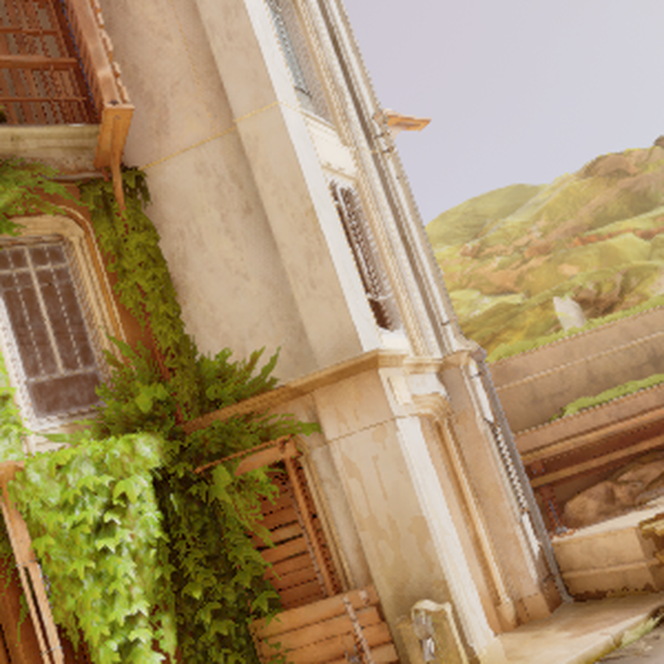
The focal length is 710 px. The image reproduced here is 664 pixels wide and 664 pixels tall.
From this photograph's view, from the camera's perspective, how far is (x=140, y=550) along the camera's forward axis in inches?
362

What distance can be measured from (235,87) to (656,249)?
16.0 metres

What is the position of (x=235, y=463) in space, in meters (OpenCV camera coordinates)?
(-1.30, 1.86, 9.79)

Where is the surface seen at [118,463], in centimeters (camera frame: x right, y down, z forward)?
(-277, 178, 946)

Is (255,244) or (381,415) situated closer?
(381,415)

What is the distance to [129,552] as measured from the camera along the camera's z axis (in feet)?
30.0

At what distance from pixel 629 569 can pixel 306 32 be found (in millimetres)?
10511

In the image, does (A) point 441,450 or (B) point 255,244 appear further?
(A) point 441,450

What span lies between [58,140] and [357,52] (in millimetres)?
5536

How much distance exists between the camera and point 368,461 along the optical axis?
9280 mm

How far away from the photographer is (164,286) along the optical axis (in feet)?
34.9

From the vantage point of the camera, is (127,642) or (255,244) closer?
(127,642)

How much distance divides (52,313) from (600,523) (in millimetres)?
11559

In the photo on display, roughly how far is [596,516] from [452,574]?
4374 mm

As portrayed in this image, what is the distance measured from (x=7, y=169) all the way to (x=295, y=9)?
5.82 metres

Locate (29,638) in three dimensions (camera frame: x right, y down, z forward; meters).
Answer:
(-3.64, 3.76, 8.60)

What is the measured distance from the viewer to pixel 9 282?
1339 centimetres

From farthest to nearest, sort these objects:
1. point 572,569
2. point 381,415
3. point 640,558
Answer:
point 572,569
point 640,558
point 381,415

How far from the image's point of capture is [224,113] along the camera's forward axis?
11.0 metres

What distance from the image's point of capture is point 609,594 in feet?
34.0

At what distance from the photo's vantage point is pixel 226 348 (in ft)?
33.9

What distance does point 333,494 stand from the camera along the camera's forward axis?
30.9 ft

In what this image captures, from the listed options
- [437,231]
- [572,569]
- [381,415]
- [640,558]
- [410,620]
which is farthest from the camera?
[437,231]
